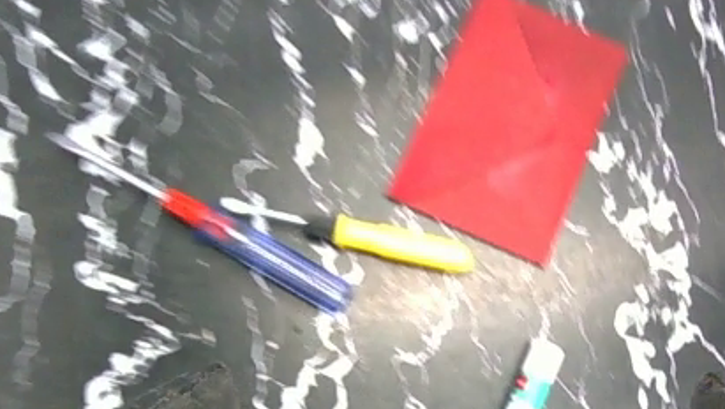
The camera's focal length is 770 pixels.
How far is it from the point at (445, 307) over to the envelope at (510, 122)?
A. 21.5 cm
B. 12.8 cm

B

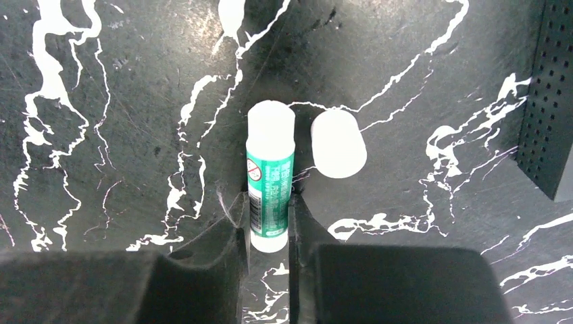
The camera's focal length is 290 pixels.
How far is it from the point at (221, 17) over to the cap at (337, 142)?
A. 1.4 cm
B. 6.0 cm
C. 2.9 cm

B

